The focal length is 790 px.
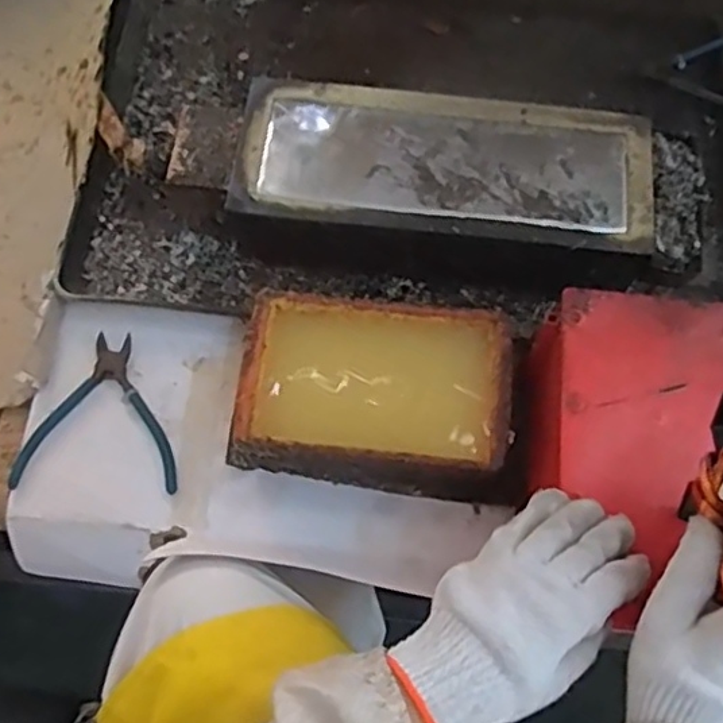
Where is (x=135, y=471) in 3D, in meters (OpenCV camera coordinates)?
(-0.177, 0.089, 0.628)

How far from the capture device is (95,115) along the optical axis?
29.52 inches

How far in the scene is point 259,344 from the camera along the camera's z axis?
611mm

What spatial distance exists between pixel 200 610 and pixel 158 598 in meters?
0.035

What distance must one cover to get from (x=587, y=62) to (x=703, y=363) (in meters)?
0.414

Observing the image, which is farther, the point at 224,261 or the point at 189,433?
the point at 224,261

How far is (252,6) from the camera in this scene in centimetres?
85.7

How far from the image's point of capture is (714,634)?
39.4 centimetres

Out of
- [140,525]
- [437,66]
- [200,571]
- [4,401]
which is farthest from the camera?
[437,66]

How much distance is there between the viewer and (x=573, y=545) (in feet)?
1.519

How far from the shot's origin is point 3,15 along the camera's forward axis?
86.5 cm

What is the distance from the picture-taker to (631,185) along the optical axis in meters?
0.652

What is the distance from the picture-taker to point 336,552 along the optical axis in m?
0.599

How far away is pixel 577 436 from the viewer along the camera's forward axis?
0.524m

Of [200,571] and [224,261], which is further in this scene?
[224,261]

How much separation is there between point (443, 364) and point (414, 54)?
38.3 cm

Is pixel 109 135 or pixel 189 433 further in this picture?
pixel 109 135

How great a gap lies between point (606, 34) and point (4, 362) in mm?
679

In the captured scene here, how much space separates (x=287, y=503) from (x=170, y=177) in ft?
0.939

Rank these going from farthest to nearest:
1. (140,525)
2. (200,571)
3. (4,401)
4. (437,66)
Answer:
1. (437,66)
2. (4,401)
3. (140,525)
4. (200,571)

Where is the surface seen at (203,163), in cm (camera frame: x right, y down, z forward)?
(-13.0, -16.1, 67.7)

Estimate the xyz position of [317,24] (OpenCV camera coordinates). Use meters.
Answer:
(-0.043, -0.342, 0.843)

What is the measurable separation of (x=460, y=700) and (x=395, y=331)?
0.301 m
